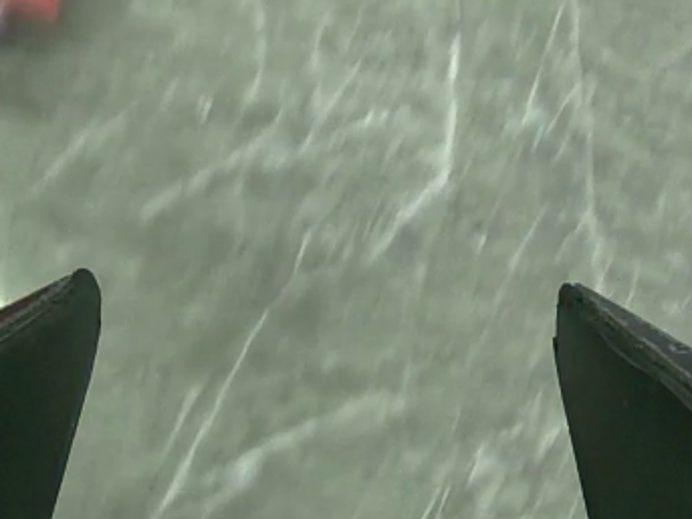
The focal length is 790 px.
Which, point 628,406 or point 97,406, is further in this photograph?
point 97,406

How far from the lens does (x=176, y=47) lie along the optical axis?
40.2cm

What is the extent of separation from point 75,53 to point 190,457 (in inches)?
7.89

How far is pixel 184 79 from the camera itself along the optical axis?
0.401 metres

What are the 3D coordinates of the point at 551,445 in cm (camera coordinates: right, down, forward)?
(11.9, 10.7, 46.3)

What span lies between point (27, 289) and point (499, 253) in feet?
0.856

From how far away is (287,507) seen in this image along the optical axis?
1.279 feet

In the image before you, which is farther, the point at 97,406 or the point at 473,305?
the point at 473,305

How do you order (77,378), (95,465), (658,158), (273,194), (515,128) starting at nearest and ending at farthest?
(77,378) → (95,465) → (273,194) → (515,128) → (658,158)

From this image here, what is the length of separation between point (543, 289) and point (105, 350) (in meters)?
0.258

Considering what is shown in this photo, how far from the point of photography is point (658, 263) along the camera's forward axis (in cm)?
52.5

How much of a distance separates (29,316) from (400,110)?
1.167 ft

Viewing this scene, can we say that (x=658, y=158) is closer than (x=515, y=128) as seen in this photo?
No

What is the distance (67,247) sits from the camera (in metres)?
0.364

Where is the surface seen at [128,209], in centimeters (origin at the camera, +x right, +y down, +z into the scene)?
(-10.4, -2.5, 37.8)

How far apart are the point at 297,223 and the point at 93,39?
13.7 centimetres

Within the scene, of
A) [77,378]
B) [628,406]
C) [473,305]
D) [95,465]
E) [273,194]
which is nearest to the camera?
[628,406]

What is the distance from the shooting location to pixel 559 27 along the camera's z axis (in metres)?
0.523

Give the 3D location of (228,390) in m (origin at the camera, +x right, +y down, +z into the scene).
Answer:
(-0.056, 0.062, 0.386)

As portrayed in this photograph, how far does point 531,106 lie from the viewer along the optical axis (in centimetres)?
49.9

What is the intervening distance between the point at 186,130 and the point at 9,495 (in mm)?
300

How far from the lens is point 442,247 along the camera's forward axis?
1.484 ft

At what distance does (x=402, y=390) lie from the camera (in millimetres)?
427
